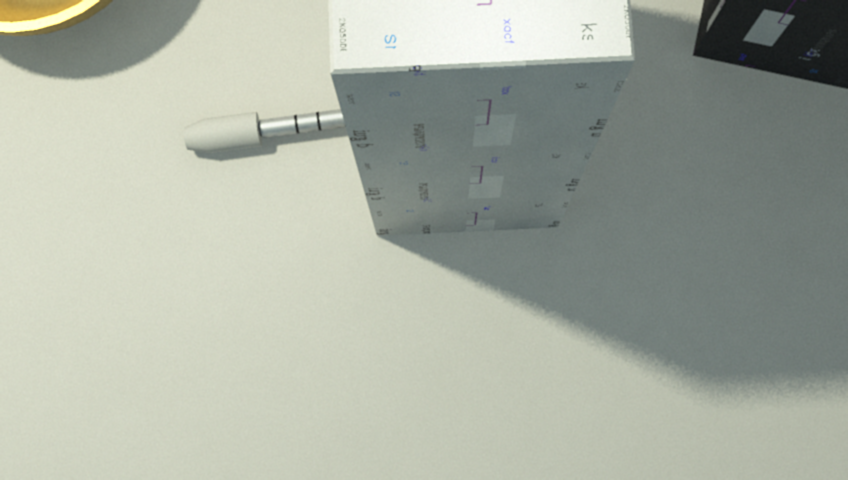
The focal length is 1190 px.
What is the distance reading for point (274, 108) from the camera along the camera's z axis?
1.349 ft

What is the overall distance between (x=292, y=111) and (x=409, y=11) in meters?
0.176

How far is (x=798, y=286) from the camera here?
39.6 centimetres

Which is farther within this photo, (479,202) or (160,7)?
(160,7)

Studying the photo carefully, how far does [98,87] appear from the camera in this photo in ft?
1.357

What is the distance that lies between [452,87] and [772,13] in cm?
15.7

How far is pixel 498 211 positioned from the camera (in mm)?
372

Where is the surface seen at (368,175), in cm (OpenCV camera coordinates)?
(-1.5, -1.7, 32.0)

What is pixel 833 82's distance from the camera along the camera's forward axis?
40.5 centimetres

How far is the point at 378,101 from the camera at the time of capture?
0.845 ft

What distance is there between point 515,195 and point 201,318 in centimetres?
11.8

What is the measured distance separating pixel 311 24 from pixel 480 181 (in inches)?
4.60

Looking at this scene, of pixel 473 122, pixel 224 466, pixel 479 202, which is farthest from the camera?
pixel 224 466

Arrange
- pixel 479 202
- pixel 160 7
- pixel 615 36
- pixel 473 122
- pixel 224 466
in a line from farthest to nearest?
pixel 160 7
pixel 224 466
pixel 479 202
pixel 473 122
pixel 615 36

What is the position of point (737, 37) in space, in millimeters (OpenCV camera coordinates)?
(102, -66, 388)

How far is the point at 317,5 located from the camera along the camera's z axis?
0.418 meters

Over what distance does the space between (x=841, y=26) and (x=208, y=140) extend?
0.205 metres

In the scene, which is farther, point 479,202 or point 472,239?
point 472,239

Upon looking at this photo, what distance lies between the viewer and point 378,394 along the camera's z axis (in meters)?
0.392

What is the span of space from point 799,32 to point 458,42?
0.176 m

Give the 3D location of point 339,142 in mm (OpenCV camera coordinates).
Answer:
(-29, -33, 408)

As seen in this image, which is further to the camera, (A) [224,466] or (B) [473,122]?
(A) [224,466]

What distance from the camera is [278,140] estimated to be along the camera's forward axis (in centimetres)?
40.9
